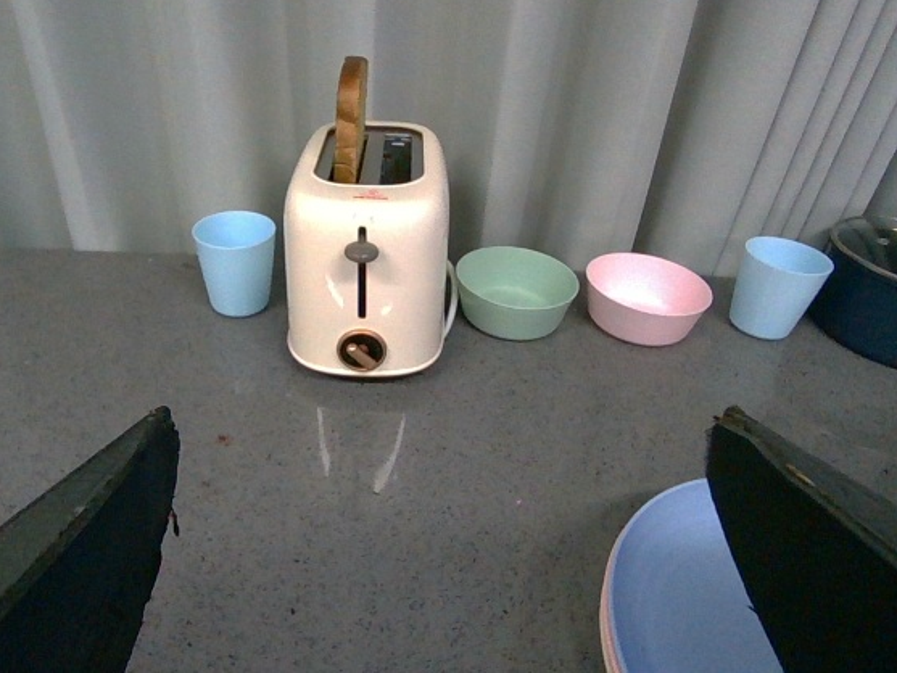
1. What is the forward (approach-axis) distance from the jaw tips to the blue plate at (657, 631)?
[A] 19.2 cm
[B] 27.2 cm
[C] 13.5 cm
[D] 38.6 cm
C
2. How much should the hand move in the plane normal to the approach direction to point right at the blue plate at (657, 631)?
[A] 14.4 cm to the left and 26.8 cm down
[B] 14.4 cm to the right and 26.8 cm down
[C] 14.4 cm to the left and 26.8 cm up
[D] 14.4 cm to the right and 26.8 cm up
B
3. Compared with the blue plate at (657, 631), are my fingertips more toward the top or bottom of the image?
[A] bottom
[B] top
B
